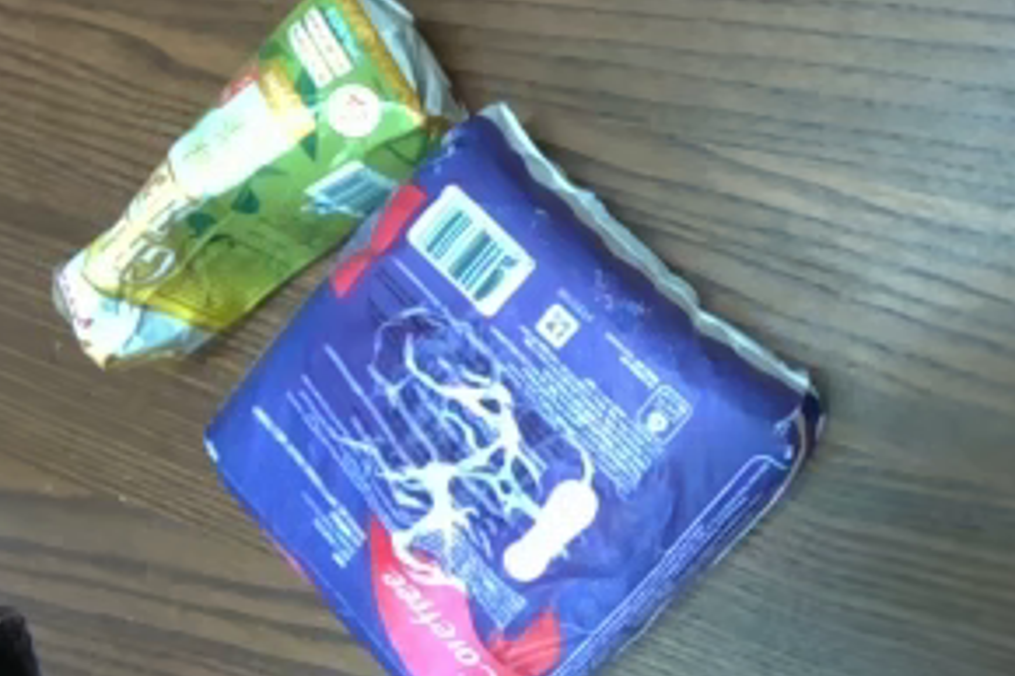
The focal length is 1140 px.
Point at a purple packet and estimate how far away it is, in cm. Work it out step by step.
Pixel: (505, 439)
Edge pixels: (329, 280), (669, 593)
Size in pixels = √((669 − 329)² + (593 − 280)²) = 462 px
Real size ≈ 11.8 cm
Depth = focal length × real size / size in pixels = 1140 × 11.8 / 462 = 29.1 cm
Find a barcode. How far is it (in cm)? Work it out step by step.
Pixel: (460, 239)
Edge pixels: (427, 208), (514, 290)
Size in pixels = √((514 − 427)² + (290 − 208)²) = 120 px
Real size ≈ 3.1 cm
Depth = focal length × real size / size in pixels = 1140 × 3.1 / 120 = 29.4 cm
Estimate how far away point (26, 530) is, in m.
0.408
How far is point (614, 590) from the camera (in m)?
0.274
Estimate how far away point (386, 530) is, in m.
0.289
